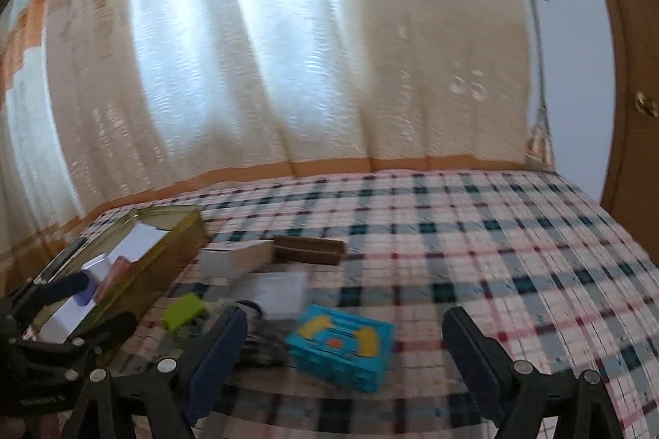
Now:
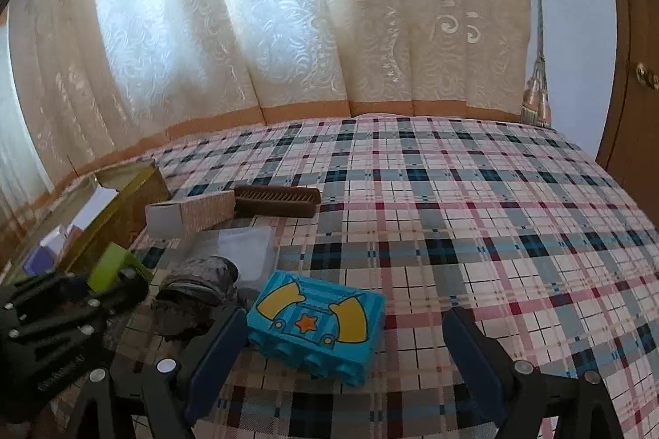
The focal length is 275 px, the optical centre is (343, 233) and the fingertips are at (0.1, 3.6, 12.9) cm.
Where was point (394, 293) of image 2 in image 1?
[403, 325]
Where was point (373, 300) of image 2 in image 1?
[386, 328]
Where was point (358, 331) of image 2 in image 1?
[374, 349]
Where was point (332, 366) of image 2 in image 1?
[352, 374]
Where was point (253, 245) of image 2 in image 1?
[291, 286]
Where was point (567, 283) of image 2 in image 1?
[551, 314]
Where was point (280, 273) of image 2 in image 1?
[316, 307]
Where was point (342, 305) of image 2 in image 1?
[362, 330]
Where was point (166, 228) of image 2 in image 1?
[217, 270]
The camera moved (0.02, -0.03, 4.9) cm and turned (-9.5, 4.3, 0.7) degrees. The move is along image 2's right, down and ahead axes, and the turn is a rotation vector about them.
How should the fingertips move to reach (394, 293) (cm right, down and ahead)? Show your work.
In image 1: (403, 325)
Lens distortion: too large to triangulate
Estimated depth: about 16.6 cm
Right of the camera = (x - centre x) * depth / focal length = (394 - 343) * 16.6 / 275 = 3.1 cm
Down from the camera = (y - centre y) * depth / focal length = (293 - 233) * 16.6 / 275 = 3.6 cm
Offset = (right, down, depth) - fingertips = (3.1, 3.6, 16.6) - (0.1, 3.6, 12.9) = (3.0, 0.0, 3.7) cm
Between the fingers? no
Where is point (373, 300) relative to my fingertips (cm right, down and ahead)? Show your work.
In image 1: (386, 328)
Lens distortion: too large to triangulate
Estimated depth: about 12.9 cm
Right of the camera = (x - centre x) * depth / focal length = (373 - 343) * 12.9 / 275 = 1.4 cm
Down from the camera = (y - centre y) * depth / focal length = (300 - 233) * 12.9 / 275 = 3.1 cm
Offset = (right, down, depth) - fingertips = (1.4, 3.1, 12.9) - (0.1, 3.6, 12.9) = (1.3, -0.5, 0.0) cm
Between the fingers? yes
